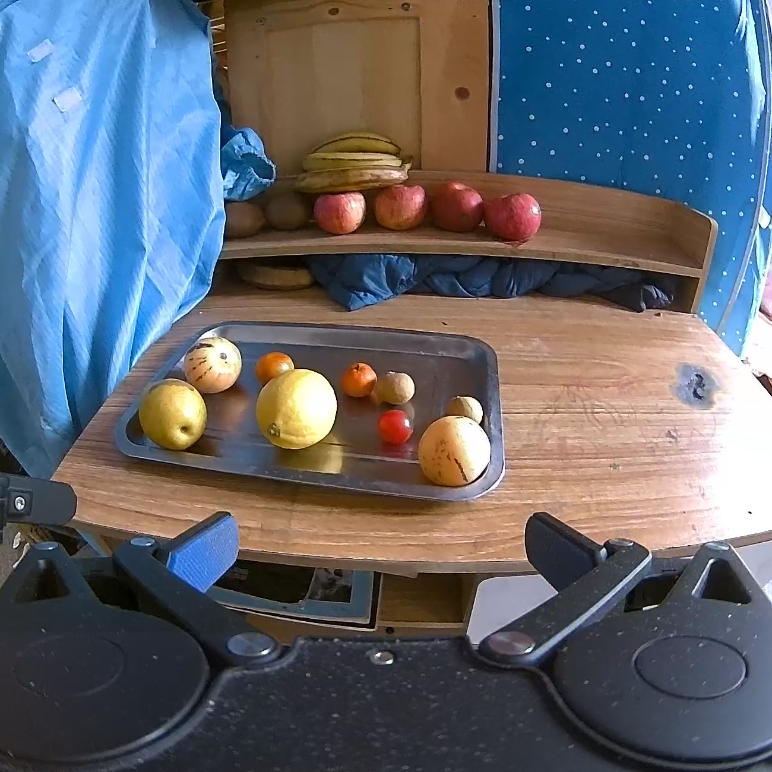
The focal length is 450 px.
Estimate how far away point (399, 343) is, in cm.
42.0
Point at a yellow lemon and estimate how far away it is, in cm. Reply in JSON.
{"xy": [295, 408], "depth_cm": 28.9}
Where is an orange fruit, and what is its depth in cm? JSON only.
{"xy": [358, 379], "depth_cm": 35.8}
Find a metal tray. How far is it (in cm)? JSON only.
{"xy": [447, 366], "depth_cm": 40.0}
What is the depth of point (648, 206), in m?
0.503
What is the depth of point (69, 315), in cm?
35.2
